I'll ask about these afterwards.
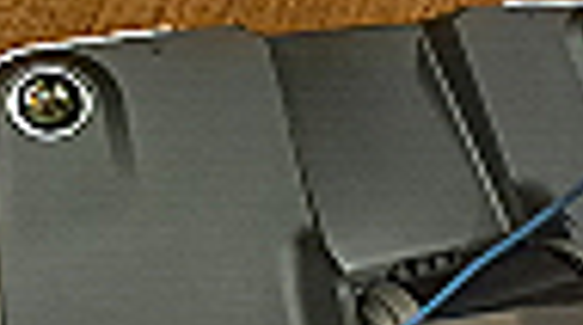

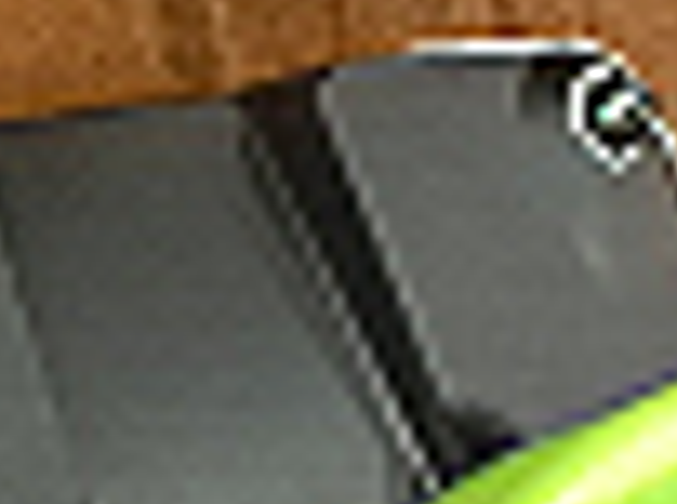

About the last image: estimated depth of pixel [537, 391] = 630 millimetres
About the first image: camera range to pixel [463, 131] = 531 millimetres
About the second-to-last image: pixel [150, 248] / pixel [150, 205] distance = 31 millimetres
